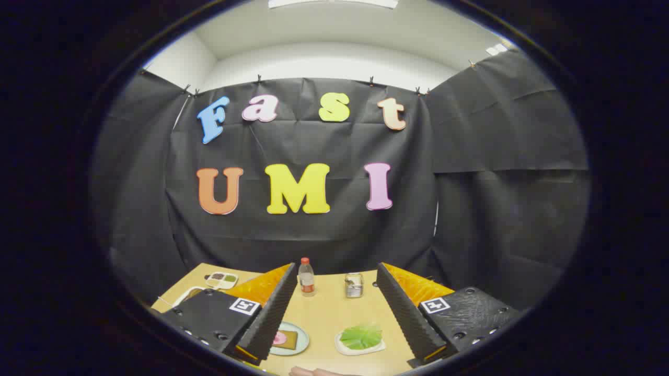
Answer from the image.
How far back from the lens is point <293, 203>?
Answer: about 90.9 centimeters
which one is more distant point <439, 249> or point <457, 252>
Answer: point <439, 249>
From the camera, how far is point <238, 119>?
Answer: about 81.5 centimeters
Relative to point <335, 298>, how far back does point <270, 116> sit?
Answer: about 27.5 centimeters
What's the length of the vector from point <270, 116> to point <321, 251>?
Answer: about 97.3 centimeters
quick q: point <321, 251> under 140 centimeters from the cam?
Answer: yes
